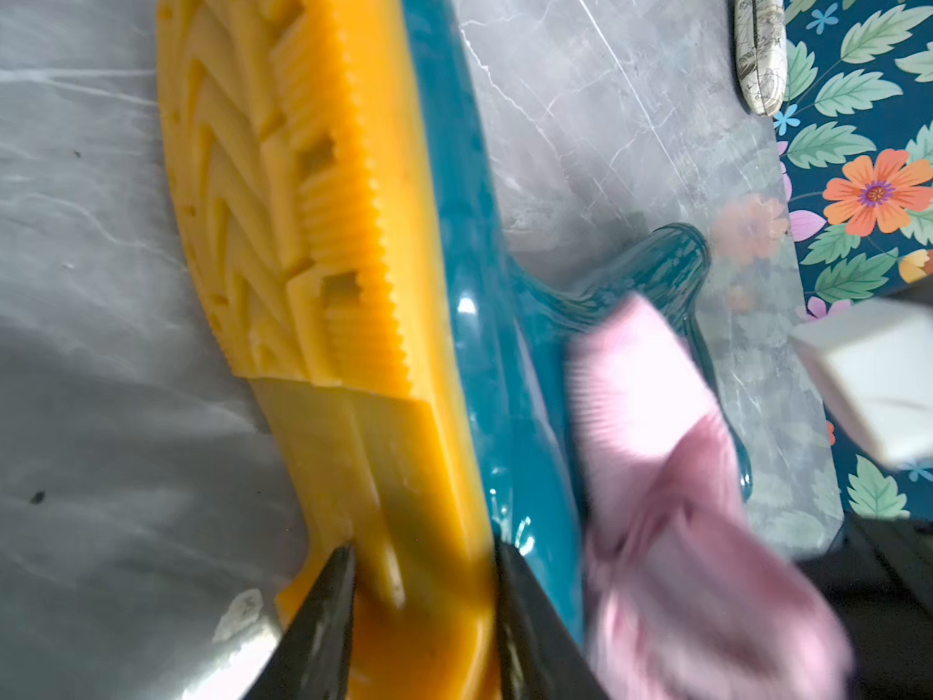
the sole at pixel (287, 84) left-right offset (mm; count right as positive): -22
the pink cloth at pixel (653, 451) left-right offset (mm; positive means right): 74
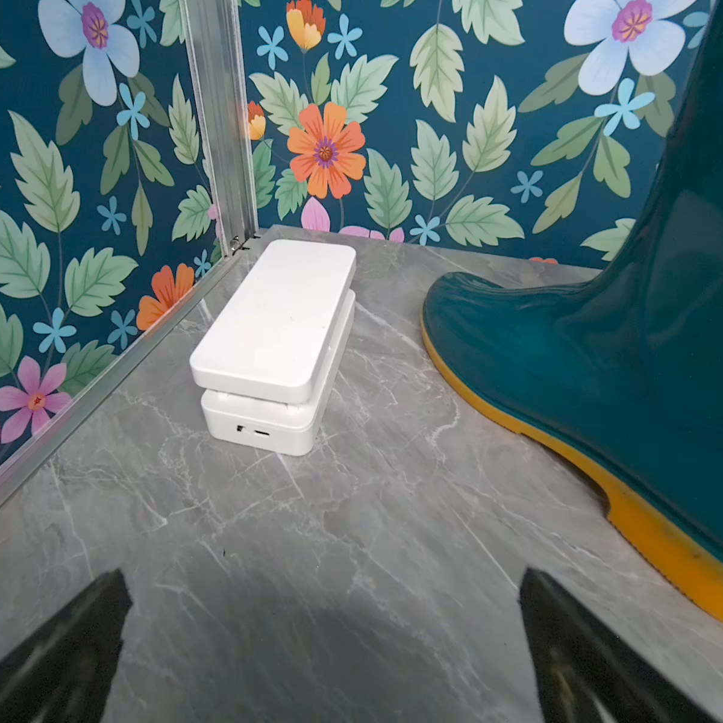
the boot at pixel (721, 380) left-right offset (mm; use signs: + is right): 148
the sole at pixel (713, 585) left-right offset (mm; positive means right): 157
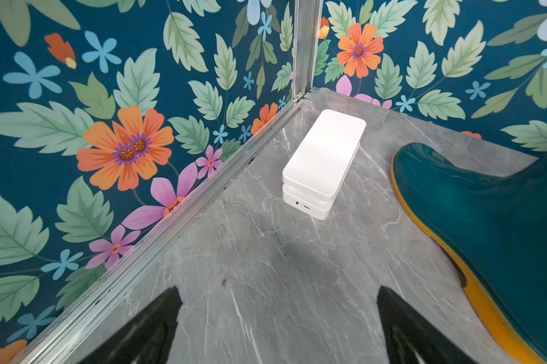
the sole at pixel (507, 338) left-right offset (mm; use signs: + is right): 198
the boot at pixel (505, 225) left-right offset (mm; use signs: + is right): 196
